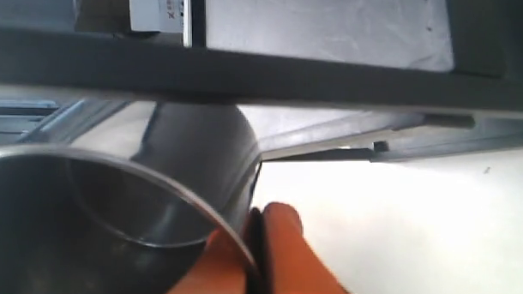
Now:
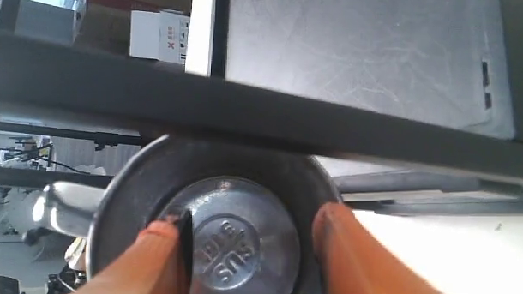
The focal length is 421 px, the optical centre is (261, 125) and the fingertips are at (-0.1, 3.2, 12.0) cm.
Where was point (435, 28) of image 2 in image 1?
out of view
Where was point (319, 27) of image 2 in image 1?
out of view
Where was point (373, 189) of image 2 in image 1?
[337, 137]
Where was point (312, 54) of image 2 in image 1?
[279, 9]
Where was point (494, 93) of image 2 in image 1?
[434, 27]
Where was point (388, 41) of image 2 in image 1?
out of view
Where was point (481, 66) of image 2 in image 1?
[425, 1]
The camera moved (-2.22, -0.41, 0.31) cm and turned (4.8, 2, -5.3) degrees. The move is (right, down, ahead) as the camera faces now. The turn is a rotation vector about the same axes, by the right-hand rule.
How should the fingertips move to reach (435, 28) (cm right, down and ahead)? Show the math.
Match in image 1: out of view, so can't triangulate
Depth ≈ 17.0 cm
Right of the camera = (x - centre x) * depth / focal length = (435 - 261) * 17.0 / 421 = 7.0 cm
Down from the camera = (y - centre y) * depth / focal length = (28 - 125) * 17.0 / 421 = -3.9 cm
From the fingertips = (right, down, depth) - fingertips = (7.0, -3.9, 17.0) - (-0.1, 3.2, 12.0) = (7.1, -7.1, 5.0) cm
Is that point where the fingertips would close? no
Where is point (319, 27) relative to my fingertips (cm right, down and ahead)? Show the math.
Match in image 1: out of view, so can't triangulate
Depth ≈ 24.3 cm
Right of the camera = (x - centre x) * depth / focal length = (319 - 261) * 24.3 / 421 = 3.3 cm
Down from the camera = (y - centre y) * depth / focal length = (27 - 125) * 24.3 / 421 = -5.7 cm
From the fingertips = (right, down, depth) - fingertips = (3.3, -5.7, 24.3) - (-0.1, 3.2, 12.0) = (3.4, -8.9, 12.3) cm
Is that point where the fingertips would close? no
